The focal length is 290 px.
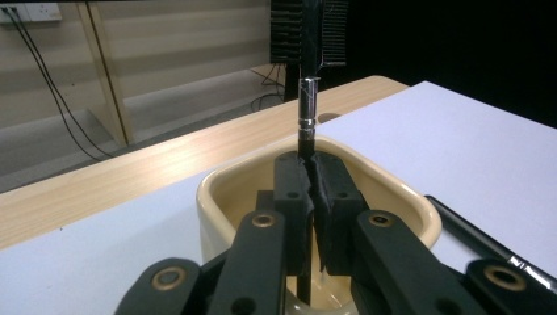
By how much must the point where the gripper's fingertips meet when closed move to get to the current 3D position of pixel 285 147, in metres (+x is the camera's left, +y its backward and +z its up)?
(0.006, -0.025, 0.012)

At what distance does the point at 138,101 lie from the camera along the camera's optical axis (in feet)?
4.885

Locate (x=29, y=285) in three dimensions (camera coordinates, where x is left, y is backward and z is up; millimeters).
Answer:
(162, -184, -83)

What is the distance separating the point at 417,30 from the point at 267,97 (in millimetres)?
1162

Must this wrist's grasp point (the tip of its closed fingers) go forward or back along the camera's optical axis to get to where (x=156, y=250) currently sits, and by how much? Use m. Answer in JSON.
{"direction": "forward", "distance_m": 0.098}

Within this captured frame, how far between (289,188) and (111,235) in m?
0.196

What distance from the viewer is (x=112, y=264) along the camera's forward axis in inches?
7.88

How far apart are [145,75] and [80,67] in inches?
9.94

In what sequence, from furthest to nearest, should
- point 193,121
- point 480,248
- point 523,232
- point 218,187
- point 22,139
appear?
point 193,121, point 22,139, point 523,232, point 480,248, point 218,187

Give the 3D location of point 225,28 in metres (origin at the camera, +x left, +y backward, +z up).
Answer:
(0.274, -1.449, 0.661)

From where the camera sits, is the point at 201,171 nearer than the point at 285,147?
No

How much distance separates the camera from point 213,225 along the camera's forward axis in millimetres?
103

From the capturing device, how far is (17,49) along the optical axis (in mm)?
922

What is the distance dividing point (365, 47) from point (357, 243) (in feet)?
4.191

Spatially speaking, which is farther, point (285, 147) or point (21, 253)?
point (21, 253)

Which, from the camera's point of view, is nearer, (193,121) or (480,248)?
(480,248)

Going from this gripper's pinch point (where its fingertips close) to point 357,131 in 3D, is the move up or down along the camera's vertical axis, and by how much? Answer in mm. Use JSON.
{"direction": "up", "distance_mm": 41}

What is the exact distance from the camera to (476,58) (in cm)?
84.5

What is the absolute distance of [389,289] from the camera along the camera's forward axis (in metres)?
0.055

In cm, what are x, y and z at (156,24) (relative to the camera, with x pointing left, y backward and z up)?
(51.9, -120.4, 56.8)

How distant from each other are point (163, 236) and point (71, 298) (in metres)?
0.065

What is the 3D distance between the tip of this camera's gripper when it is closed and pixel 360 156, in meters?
0.044

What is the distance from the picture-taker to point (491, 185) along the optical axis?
310mm

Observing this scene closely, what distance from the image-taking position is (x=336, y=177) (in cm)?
8.9

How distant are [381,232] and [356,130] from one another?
327mm

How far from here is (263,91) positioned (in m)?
2.042

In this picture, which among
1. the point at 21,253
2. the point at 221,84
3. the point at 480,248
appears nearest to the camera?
the point at 21,253
